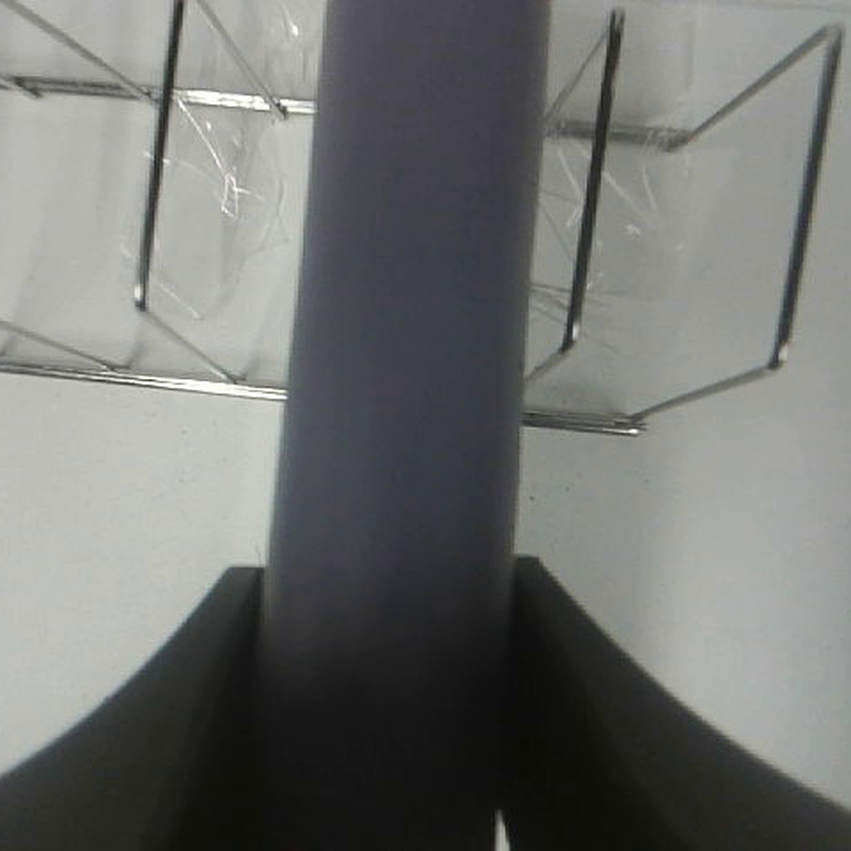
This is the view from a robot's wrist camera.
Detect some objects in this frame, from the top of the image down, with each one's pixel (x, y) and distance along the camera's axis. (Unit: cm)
clear plastic bag: [281, 39]; 26.0 cm
clear plastic bag: [222, 190]; 26.2 cm
clear plastic bag: [632, 281]; 25.1 cm

